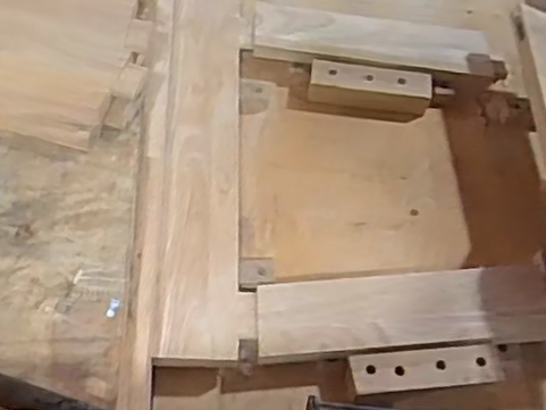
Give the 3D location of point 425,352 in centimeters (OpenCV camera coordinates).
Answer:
(13.8, 13.5, 68.2)

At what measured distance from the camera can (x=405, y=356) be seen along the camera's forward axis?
0.678 metres

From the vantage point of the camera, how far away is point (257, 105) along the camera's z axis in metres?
0.859

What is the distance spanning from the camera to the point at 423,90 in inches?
34.38

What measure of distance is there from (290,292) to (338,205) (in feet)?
0.487

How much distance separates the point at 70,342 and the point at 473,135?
55.3cm

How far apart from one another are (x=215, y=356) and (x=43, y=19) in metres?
0.334

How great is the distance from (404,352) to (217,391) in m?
0.175

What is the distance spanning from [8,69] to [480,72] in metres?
0.549

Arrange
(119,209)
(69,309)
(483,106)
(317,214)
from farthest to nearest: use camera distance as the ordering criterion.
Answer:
1. (483,106)
2. (317,214)
3. (119,209)
4. (69,309)

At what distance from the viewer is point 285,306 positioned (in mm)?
689

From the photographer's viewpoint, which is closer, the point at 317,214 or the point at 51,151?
the point at 51,151

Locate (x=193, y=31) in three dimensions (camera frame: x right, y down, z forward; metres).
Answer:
(-0.095, -0.206, 0.882)

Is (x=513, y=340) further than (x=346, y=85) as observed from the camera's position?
No

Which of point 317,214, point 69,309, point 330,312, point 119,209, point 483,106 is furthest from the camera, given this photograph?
point 483,106

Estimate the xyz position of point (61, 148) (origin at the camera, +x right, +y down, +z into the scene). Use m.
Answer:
(-0.180, -0.049, 0.623)

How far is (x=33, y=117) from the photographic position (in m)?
0.620

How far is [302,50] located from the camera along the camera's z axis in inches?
34.91

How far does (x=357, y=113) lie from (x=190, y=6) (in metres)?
0.239

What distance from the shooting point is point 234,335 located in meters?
0.671

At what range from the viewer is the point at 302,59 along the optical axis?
34.82 inches

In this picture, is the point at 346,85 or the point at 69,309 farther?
the point at 346,85

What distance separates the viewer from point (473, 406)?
0.687 m
